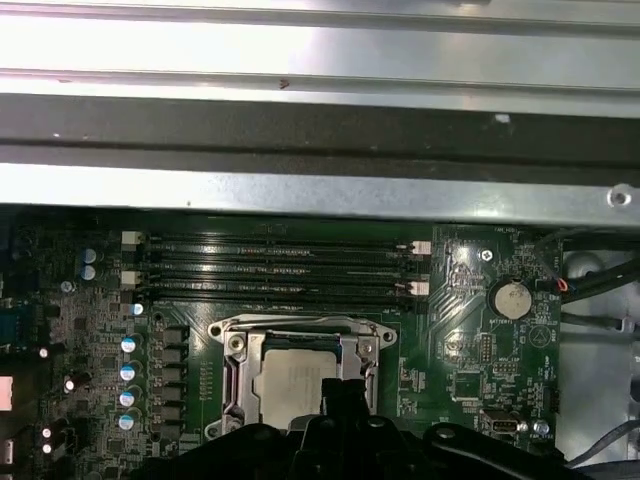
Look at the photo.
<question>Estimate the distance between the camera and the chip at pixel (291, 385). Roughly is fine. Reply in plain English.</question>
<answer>Somewhere near 8 inches.</answer>
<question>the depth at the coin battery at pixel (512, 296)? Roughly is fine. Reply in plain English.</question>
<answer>It's roughly 8 inches from the lens.</answer>
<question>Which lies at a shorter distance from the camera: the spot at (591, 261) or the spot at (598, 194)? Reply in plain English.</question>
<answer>I'd say the spot at (598, 194).</answer>
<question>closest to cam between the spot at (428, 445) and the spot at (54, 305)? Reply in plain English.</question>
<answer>It's the spot at (428, 445).</answer>
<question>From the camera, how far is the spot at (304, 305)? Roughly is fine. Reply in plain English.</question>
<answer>8 inches, roughly.</answer>
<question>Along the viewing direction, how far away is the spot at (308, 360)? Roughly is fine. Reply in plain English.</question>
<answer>Maybe 8 inches.</answer>
